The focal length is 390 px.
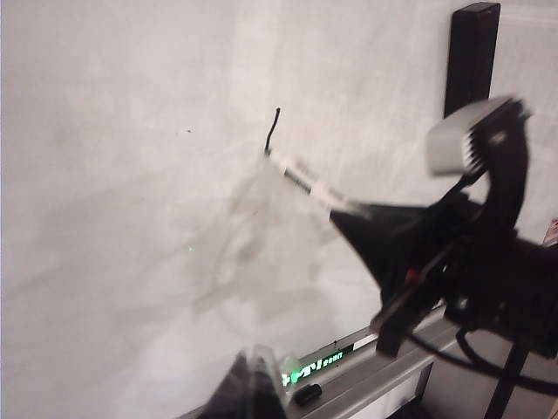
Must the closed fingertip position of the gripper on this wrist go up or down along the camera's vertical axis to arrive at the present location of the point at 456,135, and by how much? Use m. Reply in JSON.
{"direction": "up", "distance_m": 0.075}

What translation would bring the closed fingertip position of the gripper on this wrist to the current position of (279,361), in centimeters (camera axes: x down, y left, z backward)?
(14.2, -0.1, -37.7)

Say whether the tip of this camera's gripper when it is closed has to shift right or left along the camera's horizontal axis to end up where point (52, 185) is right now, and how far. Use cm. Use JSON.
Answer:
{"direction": "left", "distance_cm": 13.4}

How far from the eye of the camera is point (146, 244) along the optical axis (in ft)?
0.984

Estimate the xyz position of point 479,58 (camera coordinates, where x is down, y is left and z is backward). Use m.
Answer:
(-0.160, -0.203, -0.417)

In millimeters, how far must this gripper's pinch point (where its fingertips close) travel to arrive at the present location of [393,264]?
168

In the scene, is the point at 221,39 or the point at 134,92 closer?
the point at 134,92

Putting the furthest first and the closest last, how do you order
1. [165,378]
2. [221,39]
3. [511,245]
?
[165,378] → [221,39] → [511,245]

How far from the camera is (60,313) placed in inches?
11.04

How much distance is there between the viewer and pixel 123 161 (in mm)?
264

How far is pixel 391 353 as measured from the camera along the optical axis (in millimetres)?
198

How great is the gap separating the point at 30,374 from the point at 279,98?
0.910 feet

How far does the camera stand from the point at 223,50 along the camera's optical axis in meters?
0.276

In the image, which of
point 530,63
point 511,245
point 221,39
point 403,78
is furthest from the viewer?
point 530,63

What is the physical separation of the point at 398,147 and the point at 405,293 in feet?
0.855

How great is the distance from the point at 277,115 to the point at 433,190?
29.3 centimetres

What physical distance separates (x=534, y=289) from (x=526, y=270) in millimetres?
11

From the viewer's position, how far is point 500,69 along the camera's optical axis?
20.03 inches

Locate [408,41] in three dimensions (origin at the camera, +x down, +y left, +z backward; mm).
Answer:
(-164, -119, -387)

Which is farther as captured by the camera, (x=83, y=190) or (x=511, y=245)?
(x=83, y=190)

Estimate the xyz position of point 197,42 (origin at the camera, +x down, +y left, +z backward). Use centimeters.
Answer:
(-11.1, 5.9, -26.3)

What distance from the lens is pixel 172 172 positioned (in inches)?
11.35

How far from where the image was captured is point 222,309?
37.7 centimetres

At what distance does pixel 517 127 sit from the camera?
0.204 meters

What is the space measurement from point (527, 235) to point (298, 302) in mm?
649

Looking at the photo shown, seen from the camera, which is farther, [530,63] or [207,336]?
[530,63]

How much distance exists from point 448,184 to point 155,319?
41.5 centimetres
